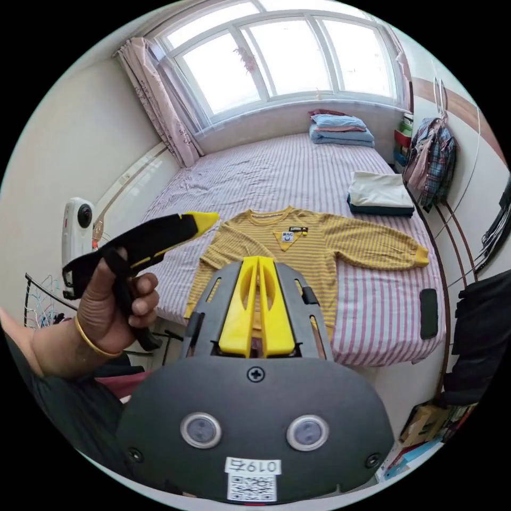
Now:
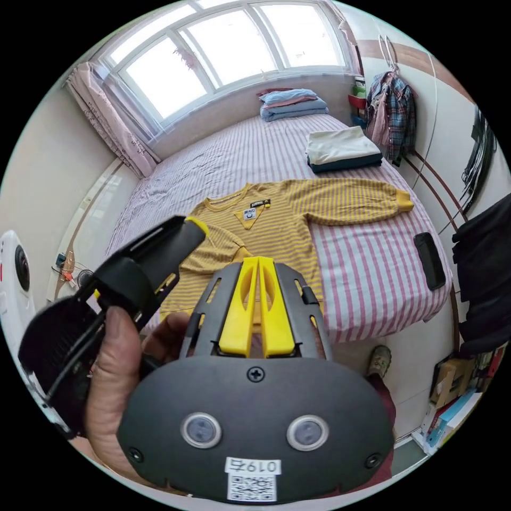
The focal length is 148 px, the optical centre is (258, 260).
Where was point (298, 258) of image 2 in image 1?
[321, 288]
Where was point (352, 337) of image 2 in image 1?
[348, 361]
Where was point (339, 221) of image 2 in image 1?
[363, 264]
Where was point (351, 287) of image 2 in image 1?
[357, 321]
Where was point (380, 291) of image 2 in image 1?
[380, 330]
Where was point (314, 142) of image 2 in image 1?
[357, 182]
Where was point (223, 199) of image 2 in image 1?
[264, 215]
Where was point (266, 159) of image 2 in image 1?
[310, 185]
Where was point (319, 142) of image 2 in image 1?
[361, 183]
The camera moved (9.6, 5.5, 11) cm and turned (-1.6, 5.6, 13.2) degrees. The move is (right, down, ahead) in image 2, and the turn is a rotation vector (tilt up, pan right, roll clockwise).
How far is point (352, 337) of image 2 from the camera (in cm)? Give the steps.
Match in image 1: (348, 361)
Lens distortion: too large to triangulate
Depth ≈ 45.2 cm
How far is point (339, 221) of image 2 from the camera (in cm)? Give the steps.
Match in image 1: (363, 264)
Lens distortion: too large to triangulate
Depth ≈ 56.1 cm
